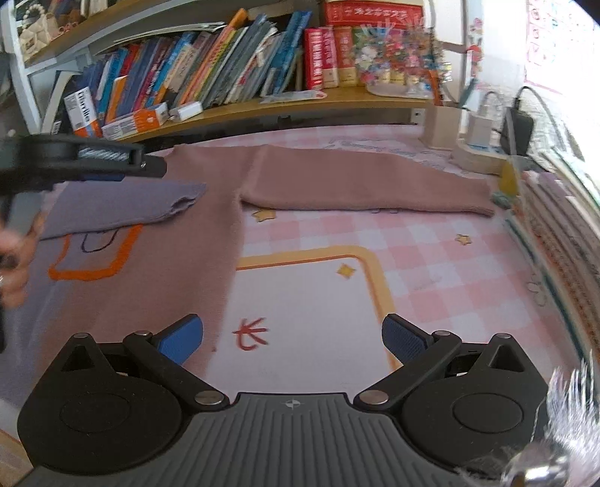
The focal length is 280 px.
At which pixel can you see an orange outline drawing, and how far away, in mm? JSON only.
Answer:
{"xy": [94, 269], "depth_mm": 246}

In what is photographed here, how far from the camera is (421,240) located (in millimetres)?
239

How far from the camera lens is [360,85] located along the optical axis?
1.751ft

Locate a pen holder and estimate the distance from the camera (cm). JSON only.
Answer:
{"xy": [440, 125], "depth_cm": 34.6}

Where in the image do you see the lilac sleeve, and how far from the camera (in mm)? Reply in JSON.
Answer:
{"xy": [123, 209], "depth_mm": 312}

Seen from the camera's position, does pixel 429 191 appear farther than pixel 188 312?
Yes

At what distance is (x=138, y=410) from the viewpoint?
0.153ft

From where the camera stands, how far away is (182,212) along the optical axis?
0.297 meters

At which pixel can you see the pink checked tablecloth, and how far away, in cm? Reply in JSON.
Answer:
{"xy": [431, 243], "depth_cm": 23.6}

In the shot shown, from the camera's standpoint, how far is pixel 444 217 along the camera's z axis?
0.848 feet

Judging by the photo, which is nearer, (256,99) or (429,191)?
(429,191)

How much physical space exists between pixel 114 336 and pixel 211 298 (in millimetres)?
91

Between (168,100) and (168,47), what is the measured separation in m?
0.126

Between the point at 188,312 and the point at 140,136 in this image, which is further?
the point at 140,136

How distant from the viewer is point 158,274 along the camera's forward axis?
23.0 centimetres

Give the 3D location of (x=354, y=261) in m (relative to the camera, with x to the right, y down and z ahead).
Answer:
(0.052, 0.010, 0.230)

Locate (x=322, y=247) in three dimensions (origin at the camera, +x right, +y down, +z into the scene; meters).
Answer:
(0.027, -0.003, 0.246)

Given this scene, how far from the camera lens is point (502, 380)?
51 millimetres

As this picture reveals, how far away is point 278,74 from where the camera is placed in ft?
1.557

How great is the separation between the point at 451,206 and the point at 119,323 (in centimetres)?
33.6

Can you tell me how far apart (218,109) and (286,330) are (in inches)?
18.69
